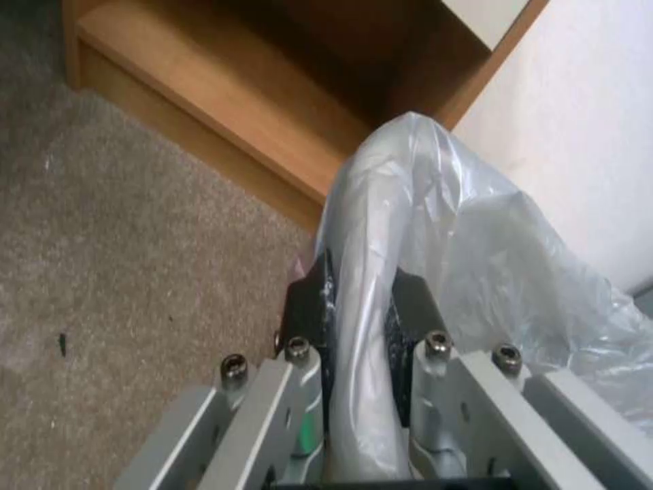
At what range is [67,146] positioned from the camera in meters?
0.345

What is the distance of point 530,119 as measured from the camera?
69.0 cm

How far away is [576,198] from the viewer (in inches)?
30.98

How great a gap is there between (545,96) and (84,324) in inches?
31.63

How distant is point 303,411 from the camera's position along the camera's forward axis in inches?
3.58

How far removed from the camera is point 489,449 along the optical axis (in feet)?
0.235

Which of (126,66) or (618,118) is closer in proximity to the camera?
(126,66)

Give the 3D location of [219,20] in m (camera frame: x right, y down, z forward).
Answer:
(-0.155, -0.250, 0.470)

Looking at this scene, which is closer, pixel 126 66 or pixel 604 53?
pixel 126 66

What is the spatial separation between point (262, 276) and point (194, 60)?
22.2 cm

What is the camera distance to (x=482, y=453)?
7.4cm

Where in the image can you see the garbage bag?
(436,231)

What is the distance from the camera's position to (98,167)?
354 millimetres

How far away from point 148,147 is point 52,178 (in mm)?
100

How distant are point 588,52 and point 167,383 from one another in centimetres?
78.7

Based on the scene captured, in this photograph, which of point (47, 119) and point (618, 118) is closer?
point (47, 119)

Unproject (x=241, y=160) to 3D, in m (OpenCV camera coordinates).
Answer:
(-0.110, -0.087, 0.423)

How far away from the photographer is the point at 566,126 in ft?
2.256
